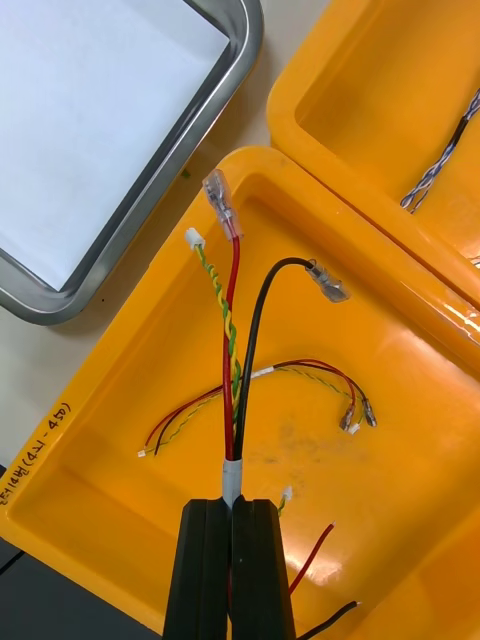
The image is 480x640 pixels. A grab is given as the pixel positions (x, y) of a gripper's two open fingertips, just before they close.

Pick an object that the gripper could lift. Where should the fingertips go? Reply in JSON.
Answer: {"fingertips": [[298, 305], [307, 238]]}

